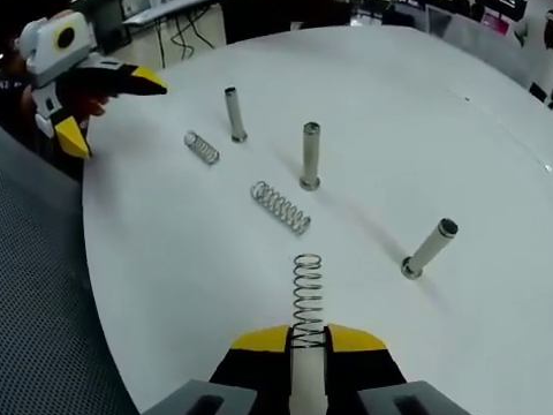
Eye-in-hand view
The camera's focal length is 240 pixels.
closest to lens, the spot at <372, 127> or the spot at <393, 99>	the spot at <372, 127>
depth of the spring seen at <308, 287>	15.4 cm
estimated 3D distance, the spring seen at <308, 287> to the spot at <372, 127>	20.0 cm
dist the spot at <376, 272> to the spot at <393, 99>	27.1 cm
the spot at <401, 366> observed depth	11.4 cm
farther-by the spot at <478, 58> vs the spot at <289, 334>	54.1 cm
